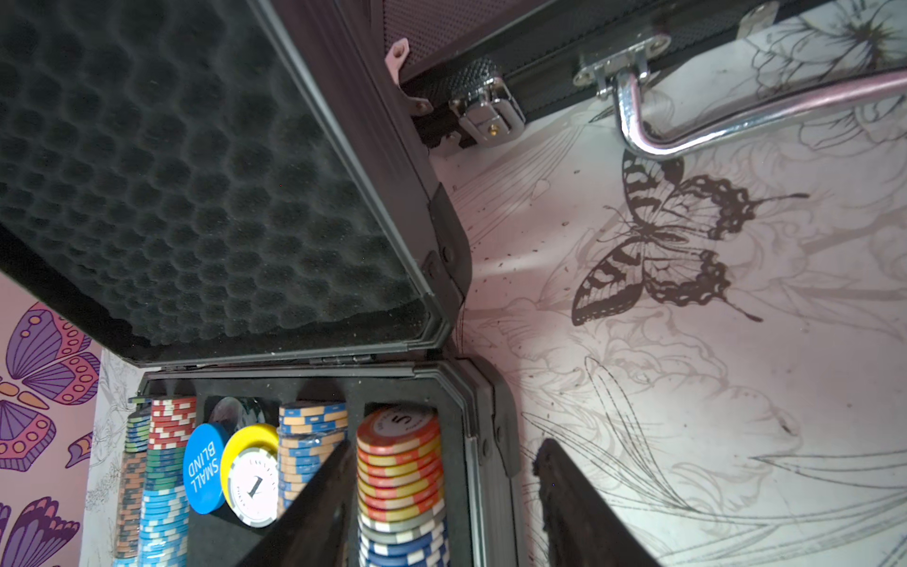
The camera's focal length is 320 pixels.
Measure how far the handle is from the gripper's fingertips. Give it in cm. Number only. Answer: 14.1
